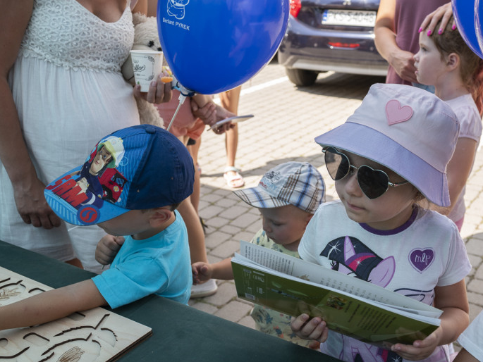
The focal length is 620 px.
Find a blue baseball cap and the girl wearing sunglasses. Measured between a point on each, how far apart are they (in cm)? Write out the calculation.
Blue baseball cap: at (124, 177), depth ~ 113.7 cm
Girl wearing sunglasses: at (393, 227), depth ~ 115.3 cm
Offset across the image ~ 49.9 cm
Depth offset = 115.3 - 113.7 = 1.6 cm
Straight-line distance = sqrt(offset across the image**2 + depth offset**2) = sqrt(49.9**2 + 1.6**2) = 49.9 cm
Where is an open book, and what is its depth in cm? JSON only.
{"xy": [331, 298], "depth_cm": 91.7}
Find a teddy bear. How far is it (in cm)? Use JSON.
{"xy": [127, 69], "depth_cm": 148.1}
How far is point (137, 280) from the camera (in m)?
1.144
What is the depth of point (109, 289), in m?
1.108
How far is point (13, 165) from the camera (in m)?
1.348
